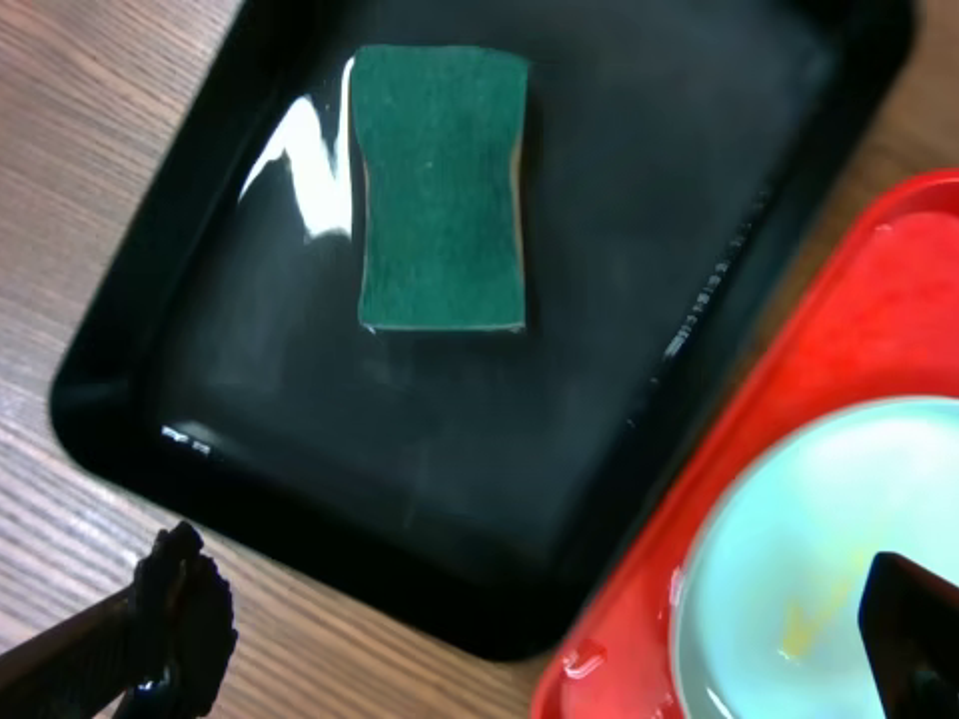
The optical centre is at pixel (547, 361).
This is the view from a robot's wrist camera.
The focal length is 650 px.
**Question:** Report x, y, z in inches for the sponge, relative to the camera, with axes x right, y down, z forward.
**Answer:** (-1.3, -3.3, 8.1)

